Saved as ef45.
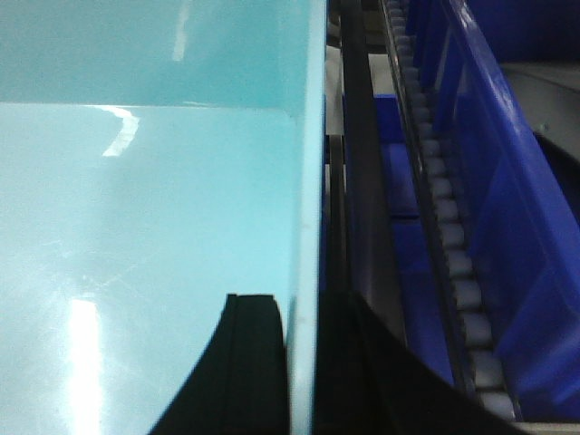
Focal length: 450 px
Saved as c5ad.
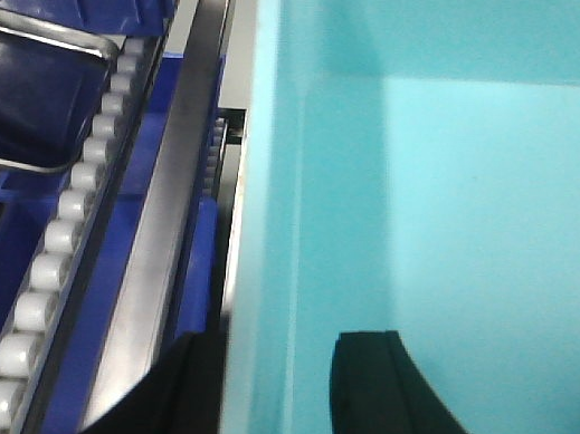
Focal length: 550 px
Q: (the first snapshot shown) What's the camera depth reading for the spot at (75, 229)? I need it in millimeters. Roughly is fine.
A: 201
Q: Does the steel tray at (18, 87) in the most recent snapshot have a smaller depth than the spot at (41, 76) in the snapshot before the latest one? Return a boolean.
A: False
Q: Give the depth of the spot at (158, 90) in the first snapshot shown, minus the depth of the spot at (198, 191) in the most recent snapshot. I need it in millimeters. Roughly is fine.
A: -249
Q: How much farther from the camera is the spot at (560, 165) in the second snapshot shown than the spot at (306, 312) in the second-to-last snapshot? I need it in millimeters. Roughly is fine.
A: 118
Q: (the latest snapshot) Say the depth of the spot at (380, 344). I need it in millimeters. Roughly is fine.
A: 105
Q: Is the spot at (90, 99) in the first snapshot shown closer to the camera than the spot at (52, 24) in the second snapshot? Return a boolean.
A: True
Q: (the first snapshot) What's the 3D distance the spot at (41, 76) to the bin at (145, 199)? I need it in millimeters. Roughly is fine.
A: 77
